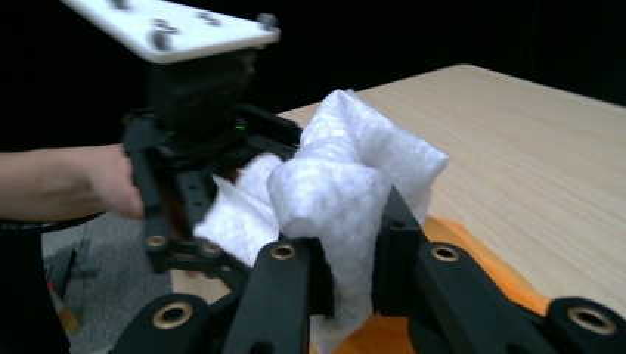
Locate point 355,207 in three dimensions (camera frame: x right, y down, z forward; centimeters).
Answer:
(1.0, 0.7, 7.5)

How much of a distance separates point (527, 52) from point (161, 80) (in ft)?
5.234

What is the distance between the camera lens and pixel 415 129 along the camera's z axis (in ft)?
1.473

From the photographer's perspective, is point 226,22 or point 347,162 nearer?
point 347,162

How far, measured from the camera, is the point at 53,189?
0.259 metres

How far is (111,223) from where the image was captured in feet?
4.690

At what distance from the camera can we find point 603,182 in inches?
12.59

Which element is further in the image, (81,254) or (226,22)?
(81,254)

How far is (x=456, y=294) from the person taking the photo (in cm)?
5.7

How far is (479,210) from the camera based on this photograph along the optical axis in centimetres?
30.5

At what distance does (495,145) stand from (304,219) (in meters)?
0.399

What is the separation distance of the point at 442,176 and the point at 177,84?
0.295 meters

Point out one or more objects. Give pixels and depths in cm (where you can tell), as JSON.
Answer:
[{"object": "wipe", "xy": [347, 177], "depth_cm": 7.6}, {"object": "orange plush", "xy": [473, 250]}]

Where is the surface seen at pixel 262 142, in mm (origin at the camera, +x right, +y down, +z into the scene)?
(-30, -20, 188)

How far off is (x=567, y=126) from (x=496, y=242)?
259 mm

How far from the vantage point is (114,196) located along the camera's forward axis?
0.726 feet

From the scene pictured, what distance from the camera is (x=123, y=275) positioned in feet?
3.859

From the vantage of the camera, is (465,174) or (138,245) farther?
(138,245)
